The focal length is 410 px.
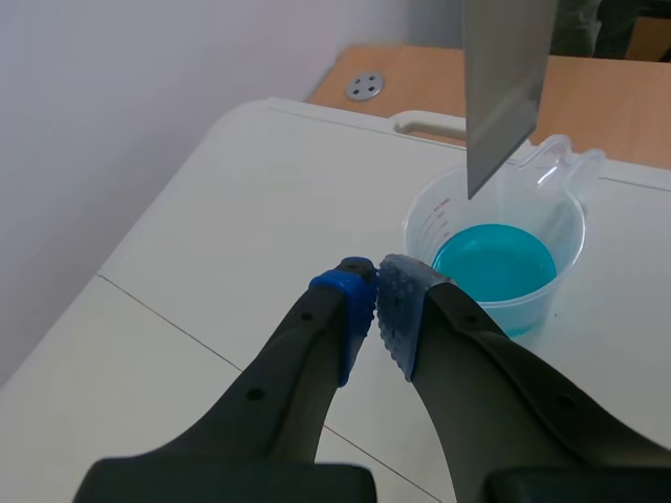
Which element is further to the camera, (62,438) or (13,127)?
(13,127)

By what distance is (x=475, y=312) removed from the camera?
91 millimetres

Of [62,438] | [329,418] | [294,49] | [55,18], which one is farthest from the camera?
[294,49]

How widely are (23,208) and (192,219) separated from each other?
0.23m

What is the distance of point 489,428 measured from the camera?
7.5 cm

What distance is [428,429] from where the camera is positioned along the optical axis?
0.26 meters

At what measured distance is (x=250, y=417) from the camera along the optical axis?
0.206 ft

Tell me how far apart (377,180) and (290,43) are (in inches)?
19.69

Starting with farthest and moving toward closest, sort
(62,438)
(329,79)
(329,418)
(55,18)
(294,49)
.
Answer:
(329,79) > (294,49) > (55,18) > (62,438) > (329,418)

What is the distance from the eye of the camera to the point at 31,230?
0.50 metres

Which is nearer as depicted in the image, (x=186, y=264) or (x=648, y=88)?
(x=186, y=264)

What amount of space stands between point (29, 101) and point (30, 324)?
0.28 m

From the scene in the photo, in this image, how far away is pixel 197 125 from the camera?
638 mm

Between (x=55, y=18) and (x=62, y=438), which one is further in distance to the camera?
(x=55, y=18)

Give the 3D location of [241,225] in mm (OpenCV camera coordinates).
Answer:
(-95, -33, 404)

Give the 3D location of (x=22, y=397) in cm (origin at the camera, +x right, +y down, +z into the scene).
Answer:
(-29.9, 13.0, 38.5)

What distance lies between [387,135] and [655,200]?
0.22 metres

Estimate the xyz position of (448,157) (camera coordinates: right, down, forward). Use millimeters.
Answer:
(96, -90, 364)

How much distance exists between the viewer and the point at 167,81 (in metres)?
0.58

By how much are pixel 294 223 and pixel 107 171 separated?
33.1 cm

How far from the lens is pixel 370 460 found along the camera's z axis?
0.26 metres

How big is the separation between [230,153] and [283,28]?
1.249 ft

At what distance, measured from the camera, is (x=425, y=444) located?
257mm
